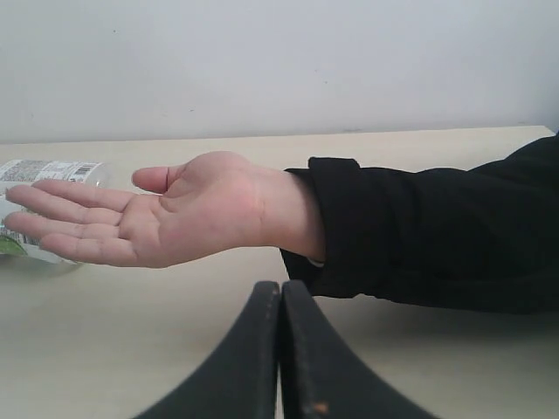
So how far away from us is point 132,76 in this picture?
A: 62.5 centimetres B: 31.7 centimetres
A
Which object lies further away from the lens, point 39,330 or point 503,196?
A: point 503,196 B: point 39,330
B
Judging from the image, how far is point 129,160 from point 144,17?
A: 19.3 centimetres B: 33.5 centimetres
A
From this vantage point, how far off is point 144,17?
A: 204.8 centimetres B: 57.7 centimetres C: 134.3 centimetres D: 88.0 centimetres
B
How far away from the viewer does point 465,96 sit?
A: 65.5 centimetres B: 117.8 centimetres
A
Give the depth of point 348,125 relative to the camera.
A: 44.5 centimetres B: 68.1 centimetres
B
